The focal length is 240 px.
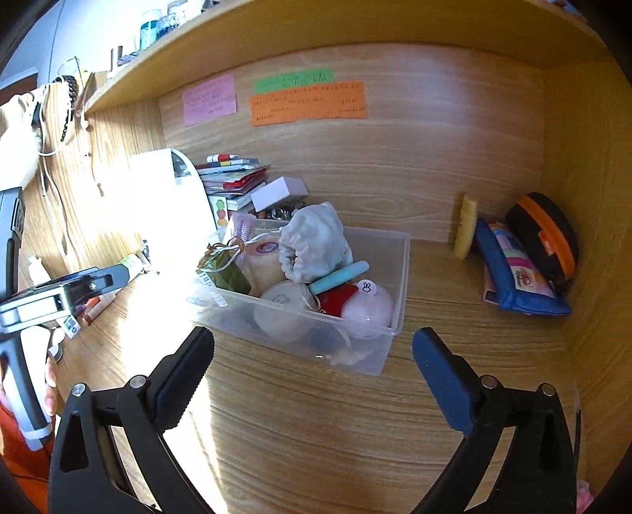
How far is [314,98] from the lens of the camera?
1.106 feet

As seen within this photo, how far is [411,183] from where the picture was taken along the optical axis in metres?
0.37

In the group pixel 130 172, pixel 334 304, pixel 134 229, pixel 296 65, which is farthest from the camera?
pixel 134 229

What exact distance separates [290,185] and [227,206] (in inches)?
4.34

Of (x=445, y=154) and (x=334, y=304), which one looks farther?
(x=445, y=154)

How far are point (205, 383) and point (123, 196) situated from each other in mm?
432

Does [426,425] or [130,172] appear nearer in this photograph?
[426,425]

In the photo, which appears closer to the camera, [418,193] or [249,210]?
[418,193]

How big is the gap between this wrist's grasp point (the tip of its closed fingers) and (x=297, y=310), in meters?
0.06

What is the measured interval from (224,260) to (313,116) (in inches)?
11.34

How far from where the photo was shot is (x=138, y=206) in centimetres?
40.9

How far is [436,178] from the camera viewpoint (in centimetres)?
34.7

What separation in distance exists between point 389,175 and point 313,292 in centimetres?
24.7

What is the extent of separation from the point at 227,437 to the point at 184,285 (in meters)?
0.16

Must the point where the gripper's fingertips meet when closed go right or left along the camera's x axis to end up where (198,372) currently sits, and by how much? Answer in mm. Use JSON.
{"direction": "left", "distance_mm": 48}

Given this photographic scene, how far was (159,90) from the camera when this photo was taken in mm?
332

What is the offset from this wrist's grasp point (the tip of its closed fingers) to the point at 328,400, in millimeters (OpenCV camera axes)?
(12, 88, 64)

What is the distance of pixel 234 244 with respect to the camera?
0.25 metres

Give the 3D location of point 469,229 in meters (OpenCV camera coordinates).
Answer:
(0.240, -0.048, 0.317)

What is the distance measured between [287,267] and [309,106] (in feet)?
0.92

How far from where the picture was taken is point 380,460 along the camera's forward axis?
13.8 centimetres

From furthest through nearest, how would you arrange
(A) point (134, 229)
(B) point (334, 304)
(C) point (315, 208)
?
(A) point (134, 229)
(C) point (315, 208)
(B) point (334, 304)

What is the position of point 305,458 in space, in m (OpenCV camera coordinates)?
(-0.007, 0.156, 0.146)

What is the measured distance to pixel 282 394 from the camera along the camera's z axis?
7.92 inches

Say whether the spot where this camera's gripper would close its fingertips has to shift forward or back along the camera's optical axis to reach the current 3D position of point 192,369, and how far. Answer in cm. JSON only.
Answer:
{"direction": "back", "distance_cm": 5.0}

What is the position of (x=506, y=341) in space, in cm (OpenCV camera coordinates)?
(22.6, 9.3, 20.7)

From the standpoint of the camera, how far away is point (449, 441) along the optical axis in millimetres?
137
